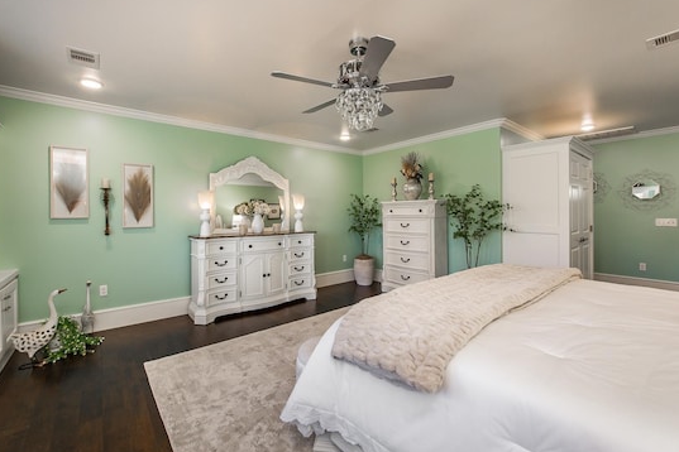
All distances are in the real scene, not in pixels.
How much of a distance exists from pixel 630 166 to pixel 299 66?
5.16 m

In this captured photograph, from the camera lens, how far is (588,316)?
1.60 m

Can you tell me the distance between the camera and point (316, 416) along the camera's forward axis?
1506 mm

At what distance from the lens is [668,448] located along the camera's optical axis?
764 mm

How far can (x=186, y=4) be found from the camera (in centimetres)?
165

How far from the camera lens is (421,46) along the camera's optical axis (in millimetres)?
2108

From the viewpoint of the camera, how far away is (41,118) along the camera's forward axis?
2.84 metres

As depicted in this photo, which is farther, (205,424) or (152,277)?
(152,277)

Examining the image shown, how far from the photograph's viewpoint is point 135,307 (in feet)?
11.2

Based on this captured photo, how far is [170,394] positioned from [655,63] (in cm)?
439

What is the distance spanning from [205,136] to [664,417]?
4.26 m

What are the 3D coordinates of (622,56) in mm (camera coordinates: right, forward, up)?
(2102, 2312, 1275)

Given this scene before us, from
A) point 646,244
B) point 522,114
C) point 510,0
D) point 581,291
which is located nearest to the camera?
point 510,0

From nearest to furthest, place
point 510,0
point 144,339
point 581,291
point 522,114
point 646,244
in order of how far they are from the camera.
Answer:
point 510,0, point 581,291, point 144,339, point 522,114, point 646,244

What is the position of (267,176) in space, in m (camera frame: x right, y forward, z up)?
(-1.04, 4.33, 0.73)

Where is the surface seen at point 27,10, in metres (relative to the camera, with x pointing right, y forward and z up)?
(-1.80, 1.65, 1.25)

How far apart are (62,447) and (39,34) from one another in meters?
2.49

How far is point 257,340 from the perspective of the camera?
3011 mm

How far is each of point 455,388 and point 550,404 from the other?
0.91 feet

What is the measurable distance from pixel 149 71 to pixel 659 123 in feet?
19.4

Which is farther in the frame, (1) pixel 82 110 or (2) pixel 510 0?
(1) pixel 82 110

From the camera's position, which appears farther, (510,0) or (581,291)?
(581,291)

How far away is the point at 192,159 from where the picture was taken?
375 cm
